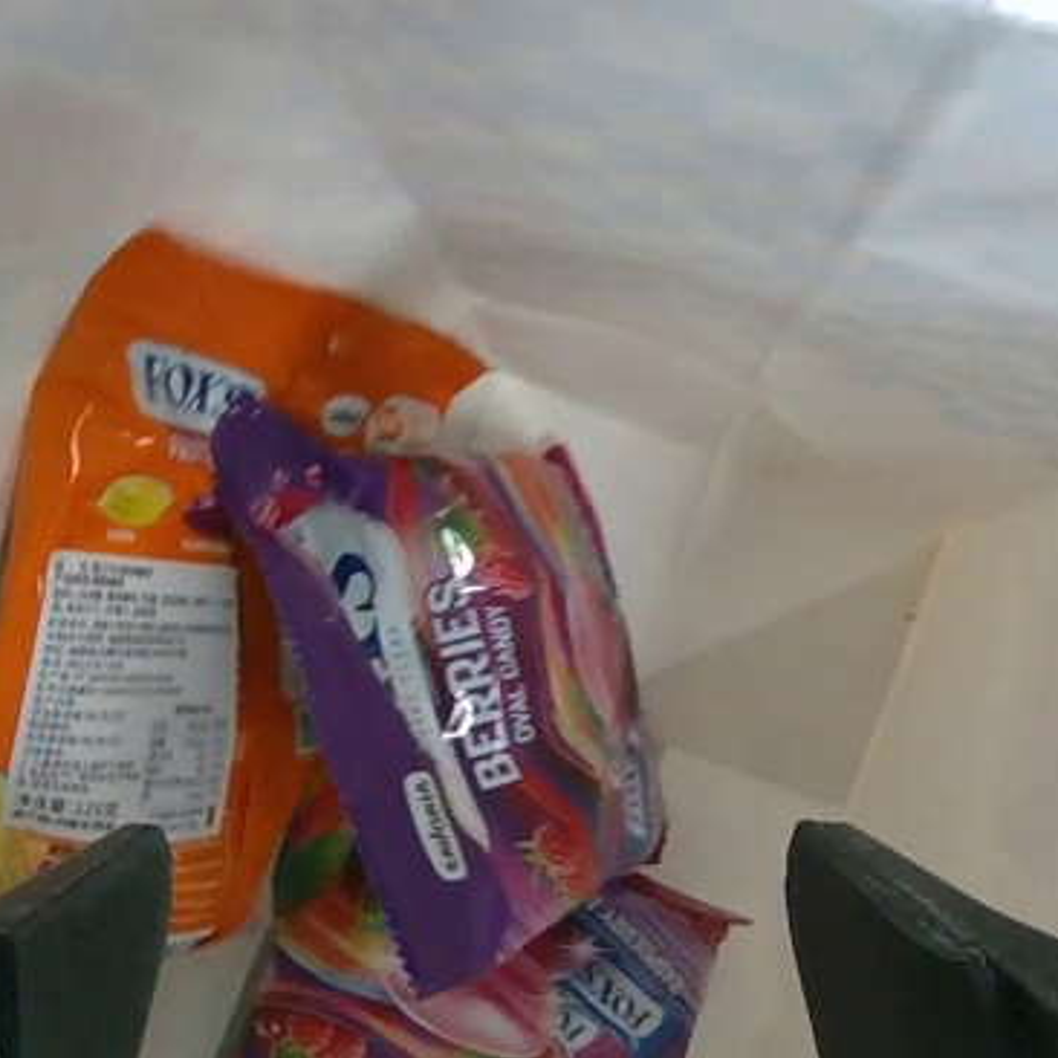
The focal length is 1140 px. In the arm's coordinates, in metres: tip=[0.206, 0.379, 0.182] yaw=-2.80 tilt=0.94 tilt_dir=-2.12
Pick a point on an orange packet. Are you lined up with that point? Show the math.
Orange packet: pixel (128, 698)
Where the gripper would land if it went straight down: (64, 656)
Offset right in the image ≈ 0.012 m
Offset up in the image ≈ -0.011 m
Image right, in the arm's axes = (cos(yaw), sin(yaw)) = (cos(-2.80), sin(-2.80)) = (-0.942, -0.335)
Image up, in the arm's axes = (-sin(yaw), cos(yaw)) = (0.335, -0.942)
Move = offset right · image right + offset up · image up = 0.012 · (-0.942, -0.335) + (-0.011) · (0.335, -0.942) = (-0.015, 0.006) m
Target = tip + move = (0.206, 0.379) + (-0.015, 0.006) = (0.191, 0.385) m
Distance to move = √((-0.015)² + 0.006²) = 0.016 m
Lined up (within 0.02 m)? 0.016 < 0.02, so yes
